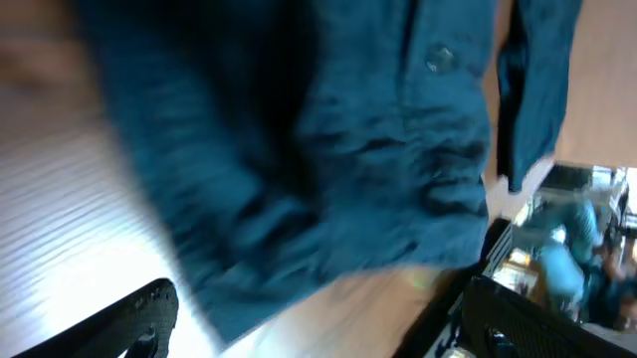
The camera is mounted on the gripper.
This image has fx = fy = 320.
- Give the 3D distance separating pixel column 509, row 257 and pixel column 562, row 19.
- 39.6 centimetres
- In this picture, how far from the camera is pixel column 509, row 257?
- 54.7 centimetres
- From where this photo was taken, how far away is pixel column 549, row 22?
- 47.9 centimetres
- Tell me the distance between pixel column 65, row 134 and pixel column 605, row 226.
- 222.2 centimetres
- distance from pixel column 267, row 39 to pixel column 549, row 22?
- 50.0 centimetres
